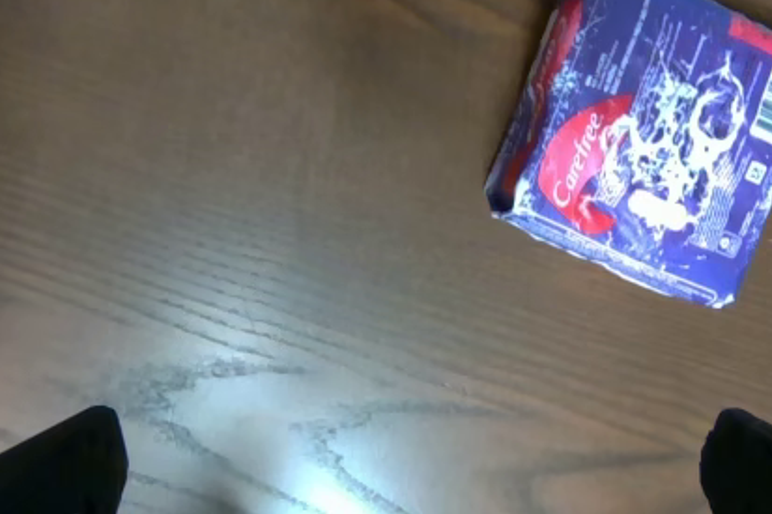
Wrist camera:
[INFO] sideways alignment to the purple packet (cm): right: 9.7
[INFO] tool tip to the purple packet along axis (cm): 17.5
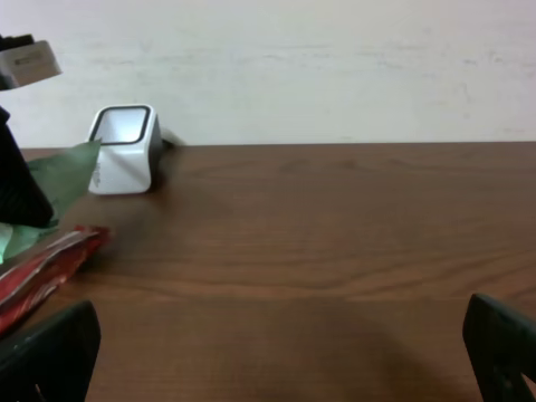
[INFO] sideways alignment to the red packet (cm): left: 21.2
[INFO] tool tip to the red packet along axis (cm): 16.1
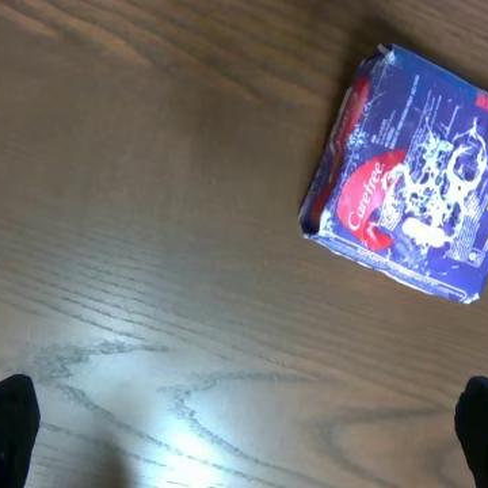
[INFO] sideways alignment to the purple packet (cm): right: 9.7
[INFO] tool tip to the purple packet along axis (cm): 17.5
